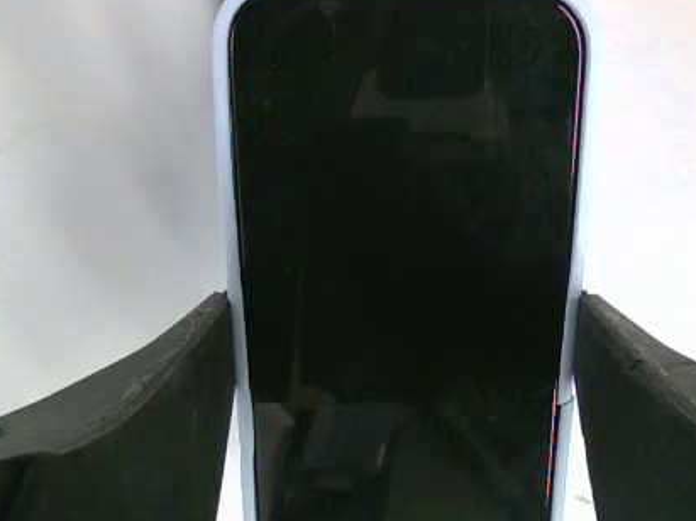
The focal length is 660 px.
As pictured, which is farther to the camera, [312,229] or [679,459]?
[312,229]

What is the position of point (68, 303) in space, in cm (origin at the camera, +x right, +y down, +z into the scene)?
(-10.0, 1.5, 24.7)

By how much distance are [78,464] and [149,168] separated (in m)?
0.174

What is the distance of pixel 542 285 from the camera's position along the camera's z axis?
12.5cm

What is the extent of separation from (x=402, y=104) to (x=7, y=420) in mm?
76

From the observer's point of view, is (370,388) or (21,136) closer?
(370,388)

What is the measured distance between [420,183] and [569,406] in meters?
0.057

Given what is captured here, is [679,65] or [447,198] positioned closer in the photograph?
[447,198]

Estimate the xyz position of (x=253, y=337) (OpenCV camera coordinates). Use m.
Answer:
(-0.018, 0.015, 0.131)

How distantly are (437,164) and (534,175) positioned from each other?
18 mm

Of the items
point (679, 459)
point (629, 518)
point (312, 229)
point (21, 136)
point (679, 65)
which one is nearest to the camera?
point (679, 459)

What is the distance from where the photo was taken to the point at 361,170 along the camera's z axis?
0.395 feet

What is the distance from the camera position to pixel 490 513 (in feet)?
0.452

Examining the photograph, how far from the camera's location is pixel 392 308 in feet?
0.418

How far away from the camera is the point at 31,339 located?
0.250 m

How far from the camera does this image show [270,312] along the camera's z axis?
130 millimetres

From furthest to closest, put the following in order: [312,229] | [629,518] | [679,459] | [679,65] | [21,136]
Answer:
[21,136] > [679,65] > [312,229] > [629,518] > [679,459]

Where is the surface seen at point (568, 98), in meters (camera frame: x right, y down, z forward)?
(0.040, -0.030, 0.115)

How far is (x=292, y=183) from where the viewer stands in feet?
0.402

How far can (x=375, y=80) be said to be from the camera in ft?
0.379

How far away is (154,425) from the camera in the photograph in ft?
0.306

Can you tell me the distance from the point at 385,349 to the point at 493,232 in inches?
1.23

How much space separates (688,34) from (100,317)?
23.2 cm
